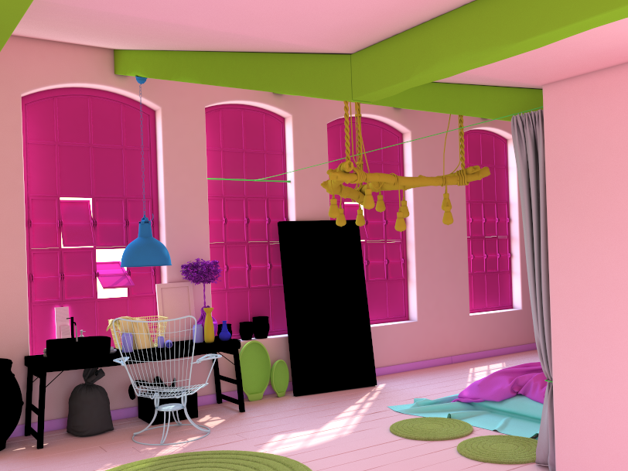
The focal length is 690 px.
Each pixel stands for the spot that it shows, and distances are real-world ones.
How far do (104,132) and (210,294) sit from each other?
2235mm

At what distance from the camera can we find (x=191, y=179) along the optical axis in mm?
8260

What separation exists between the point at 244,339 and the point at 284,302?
68cm

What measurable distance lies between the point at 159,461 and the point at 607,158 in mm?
4270

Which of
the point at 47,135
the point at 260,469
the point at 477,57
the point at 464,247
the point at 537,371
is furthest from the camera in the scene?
the point at 464,247

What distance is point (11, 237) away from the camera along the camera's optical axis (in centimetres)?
717

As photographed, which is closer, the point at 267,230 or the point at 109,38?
the point at 109,38

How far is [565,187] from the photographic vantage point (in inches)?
188

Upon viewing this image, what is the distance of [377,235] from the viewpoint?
32.9 ft

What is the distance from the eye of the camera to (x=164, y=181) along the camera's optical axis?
8080mm

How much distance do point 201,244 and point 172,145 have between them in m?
1.21

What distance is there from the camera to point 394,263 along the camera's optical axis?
10170 millimetres

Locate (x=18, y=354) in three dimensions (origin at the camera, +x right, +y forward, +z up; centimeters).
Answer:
(-303, 716, -123)

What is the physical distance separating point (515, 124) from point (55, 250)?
5074mm

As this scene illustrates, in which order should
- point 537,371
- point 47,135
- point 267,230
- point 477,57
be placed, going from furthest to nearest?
point 267,230 > point 47,135 > point 537,371 > point 477,57

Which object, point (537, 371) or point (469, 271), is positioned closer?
point (537, 371)

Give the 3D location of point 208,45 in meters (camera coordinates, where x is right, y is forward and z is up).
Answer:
(-0.74, 4.91, 1.34)

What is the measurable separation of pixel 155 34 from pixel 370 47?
1.46 m

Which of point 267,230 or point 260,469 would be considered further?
point 267,230

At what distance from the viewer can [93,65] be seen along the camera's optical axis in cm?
770

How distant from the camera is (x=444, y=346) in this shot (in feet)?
34.0

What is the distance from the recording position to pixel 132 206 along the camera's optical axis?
26.5ft

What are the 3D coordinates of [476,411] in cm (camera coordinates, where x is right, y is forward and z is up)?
(172, 716, -186)
